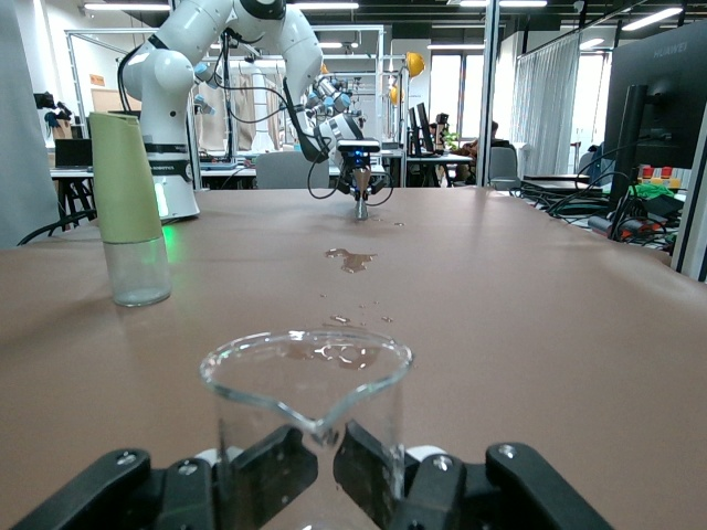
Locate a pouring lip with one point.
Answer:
(306, 413)

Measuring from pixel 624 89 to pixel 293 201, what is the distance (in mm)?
1012

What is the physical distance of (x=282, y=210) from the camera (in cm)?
123.0

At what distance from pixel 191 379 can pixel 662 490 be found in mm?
358

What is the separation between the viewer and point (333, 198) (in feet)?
4.815

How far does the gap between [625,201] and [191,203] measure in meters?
1.016

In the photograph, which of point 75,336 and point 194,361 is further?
point 75,336

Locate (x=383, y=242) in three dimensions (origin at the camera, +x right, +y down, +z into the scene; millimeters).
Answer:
(56, -49, 856)

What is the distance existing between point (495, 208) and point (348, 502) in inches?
48.38

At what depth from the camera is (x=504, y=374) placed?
0.386m

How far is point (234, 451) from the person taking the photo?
0.101 meters

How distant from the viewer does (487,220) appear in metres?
1.075

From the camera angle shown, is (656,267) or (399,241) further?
(399,241)

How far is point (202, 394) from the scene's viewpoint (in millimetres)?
359

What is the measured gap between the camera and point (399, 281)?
63.3cm

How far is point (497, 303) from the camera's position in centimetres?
54.9

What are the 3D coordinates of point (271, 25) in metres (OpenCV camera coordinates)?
(-0.226, -0.643, 1.132)

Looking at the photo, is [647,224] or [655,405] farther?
[647,224]
